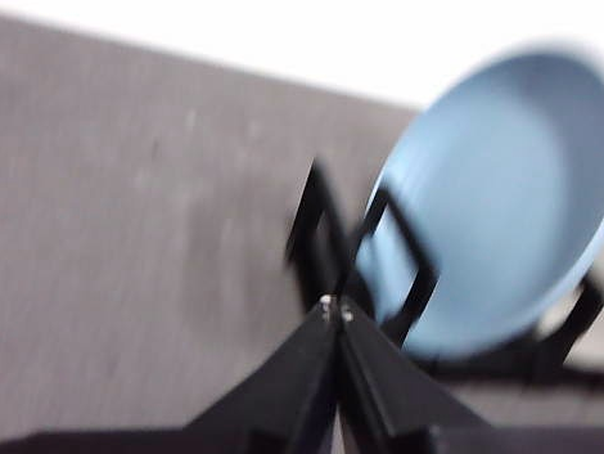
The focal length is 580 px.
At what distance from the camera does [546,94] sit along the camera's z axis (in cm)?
37.0

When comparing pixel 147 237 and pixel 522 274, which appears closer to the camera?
pixel 522 274

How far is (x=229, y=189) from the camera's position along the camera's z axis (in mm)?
479

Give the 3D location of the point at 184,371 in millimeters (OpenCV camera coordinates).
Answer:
(-61, 75, 313)

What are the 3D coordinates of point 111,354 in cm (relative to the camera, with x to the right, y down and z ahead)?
(-9.7, 6.5, 30.9)

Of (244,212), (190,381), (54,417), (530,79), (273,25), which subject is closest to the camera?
(54,417)

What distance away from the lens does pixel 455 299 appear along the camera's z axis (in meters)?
0.364

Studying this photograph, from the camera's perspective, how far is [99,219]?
1.314ft

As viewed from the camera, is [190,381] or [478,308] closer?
[190,381]

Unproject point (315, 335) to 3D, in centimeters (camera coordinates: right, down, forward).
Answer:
(0.3, 2.0, 11.0)

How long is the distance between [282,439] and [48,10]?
73.5cm

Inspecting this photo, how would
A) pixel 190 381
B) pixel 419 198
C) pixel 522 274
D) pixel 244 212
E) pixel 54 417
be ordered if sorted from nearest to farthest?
pixel 54 417
pixel 190 381
pixel 522 274
pixel 419 198
pixel 244 212

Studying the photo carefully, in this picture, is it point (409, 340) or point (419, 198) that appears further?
point (419, 198)

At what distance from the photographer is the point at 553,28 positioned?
2.558ft

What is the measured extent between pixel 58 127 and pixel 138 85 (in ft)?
0.446

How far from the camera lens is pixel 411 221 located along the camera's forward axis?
35.9 centimetres

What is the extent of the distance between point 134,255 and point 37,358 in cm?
9.7

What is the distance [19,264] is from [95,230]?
5.4 centimetres

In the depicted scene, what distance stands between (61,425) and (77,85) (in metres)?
0.388

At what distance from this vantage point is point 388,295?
0.376m

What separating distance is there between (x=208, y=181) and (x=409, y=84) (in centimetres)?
42.4

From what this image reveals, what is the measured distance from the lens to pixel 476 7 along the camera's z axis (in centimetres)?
75.1

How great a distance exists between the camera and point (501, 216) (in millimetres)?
371
